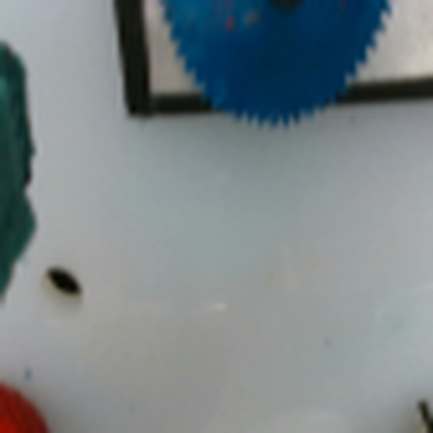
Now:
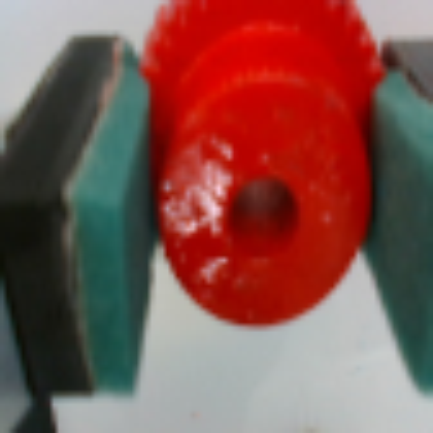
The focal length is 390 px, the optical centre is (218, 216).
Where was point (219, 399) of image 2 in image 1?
[201, 351]
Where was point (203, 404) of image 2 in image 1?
[185, 355]
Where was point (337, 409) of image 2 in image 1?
[328, 375]
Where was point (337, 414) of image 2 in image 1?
[328, 381]
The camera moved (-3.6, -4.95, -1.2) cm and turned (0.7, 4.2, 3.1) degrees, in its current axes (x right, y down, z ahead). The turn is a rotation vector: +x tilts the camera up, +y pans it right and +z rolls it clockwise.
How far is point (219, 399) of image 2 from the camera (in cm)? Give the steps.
Same point in image 1: (201, 351)
Lens distortion: too large to triangulate
Depth ≈ 37.3 cm
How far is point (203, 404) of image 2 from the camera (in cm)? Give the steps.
Same point in image 1: (185, 355)
Lens distortion: too large to triangulate
Depth ≈ 37.3 cm
